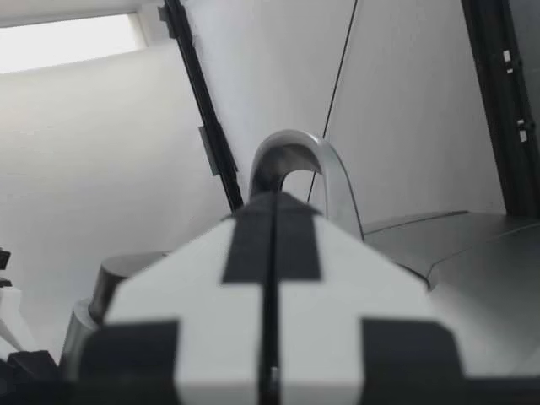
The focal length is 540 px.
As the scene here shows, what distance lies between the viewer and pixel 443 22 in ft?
1.24

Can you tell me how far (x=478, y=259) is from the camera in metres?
0.27

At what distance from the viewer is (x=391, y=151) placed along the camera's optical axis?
1.560 feet

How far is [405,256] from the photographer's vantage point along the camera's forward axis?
0.988 ft

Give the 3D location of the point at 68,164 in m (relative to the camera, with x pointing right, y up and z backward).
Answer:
(-0.311, 0.071, -0.839)

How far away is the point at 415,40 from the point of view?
408 millimetres

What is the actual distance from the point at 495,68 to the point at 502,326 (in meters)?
0.19

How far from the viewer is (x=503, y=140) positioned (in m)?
0.34

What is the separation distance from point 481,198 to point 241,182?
46.5 cm

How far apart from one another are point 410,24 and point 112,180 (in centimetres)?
57.8

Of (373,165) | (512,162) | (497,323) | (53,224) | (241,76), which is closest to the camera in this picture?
(497,323)

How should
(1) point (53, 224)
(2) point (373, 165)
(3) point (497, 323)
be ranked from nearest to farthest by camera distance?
(3) point (497, 323), (2) point (373, 165), (1) point (53, 224)

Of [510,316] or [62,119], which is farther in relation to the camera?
[62,119]

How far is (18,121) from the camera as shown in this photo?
81.8 centimetres

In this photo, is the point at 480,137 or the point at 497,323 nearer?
the point at 497,323

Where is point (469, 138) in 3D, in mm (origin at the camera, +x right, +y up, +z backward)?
(147, 52, -392)

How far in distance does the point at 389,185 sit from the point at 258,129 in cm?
25.2

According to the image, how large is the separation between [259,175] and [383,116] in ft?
0.67

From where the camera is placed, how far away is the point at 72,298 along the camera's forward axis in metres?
0.87

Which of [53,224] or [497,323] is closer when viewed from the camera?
[497,323]

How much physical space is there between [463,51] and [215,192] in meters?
0.56

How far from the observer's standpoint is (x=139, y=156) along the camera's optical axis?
854 millimetres

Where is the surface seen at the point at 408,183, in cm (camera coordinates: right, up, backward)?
(12.3, 2.3, -47.0)
